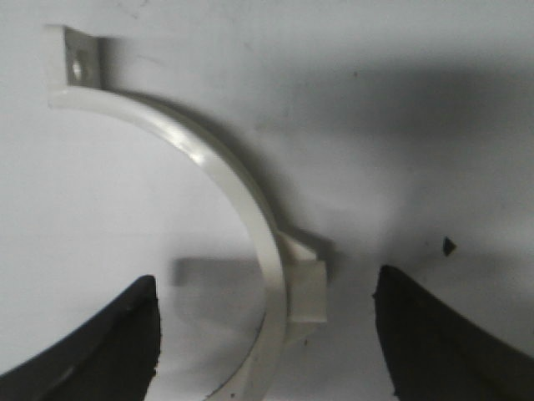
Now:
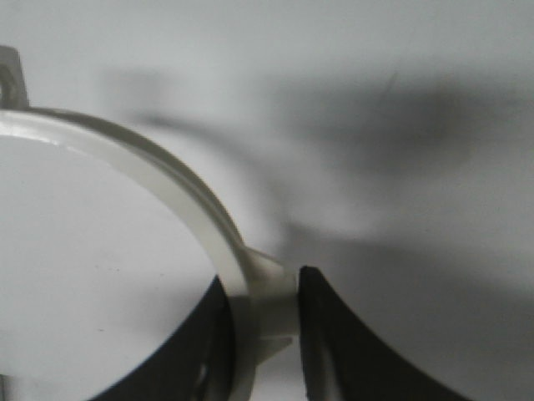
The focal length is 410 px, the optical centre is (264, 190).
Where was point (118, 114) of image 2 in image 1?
out of view
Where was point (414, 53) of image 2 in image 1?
out of view
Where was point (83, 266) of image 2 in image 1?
out of view
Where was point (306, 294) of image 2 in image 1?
on the gripper
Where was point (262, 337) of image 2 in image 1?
on the gripper
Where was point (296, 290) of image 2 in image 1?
on the gripper
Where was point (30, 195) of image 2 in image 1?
out of view
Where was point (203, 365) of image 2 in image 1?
on the gripper
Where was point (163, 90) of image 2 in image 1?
out of view
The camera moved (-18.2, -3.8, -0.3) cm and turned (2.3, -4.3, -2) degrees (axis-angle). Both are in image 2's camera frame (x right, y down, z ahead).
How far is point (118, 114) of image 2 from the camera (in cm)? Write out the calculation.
Match in image 1: out of view, so can't triangulate
Depth ≈ 15.3 cm
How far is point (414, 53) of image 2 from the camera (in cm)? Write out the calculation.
Match in image 1: out of view, so can't triangulate
Depth ≈ 14.0 cm
